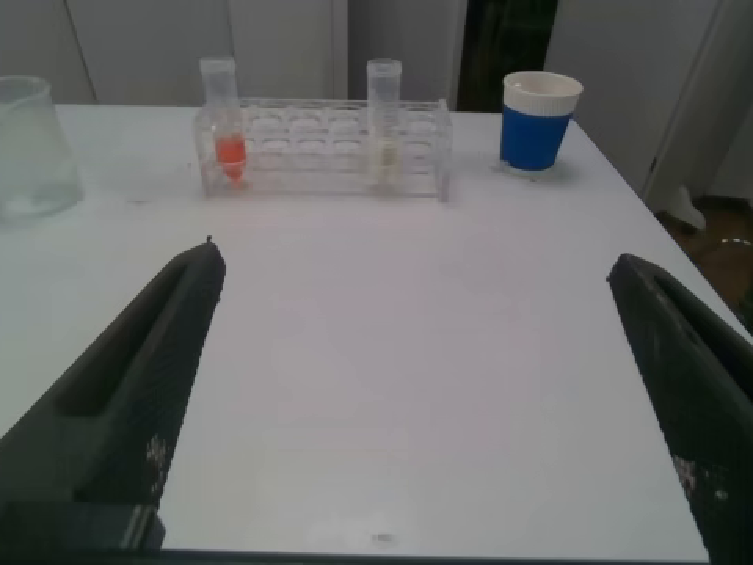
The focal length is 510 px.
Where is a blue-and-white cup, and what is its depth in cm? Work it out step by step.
Pixel: (540, 93)
Edge pixels: (538, 170), (544, 72)
Size in pixels = √((544 - 538)² + (170 - 72)²) = 98 px
Physical size ≈ 10.2 cm
Distance from the camera = focal length · physical size / size in pixels = 510 · 10.2 / 98 = 53.1 cm
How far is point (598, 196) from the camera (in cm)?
51.4
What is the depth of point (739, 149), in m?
1.77
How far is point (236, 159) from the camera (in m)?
0.49
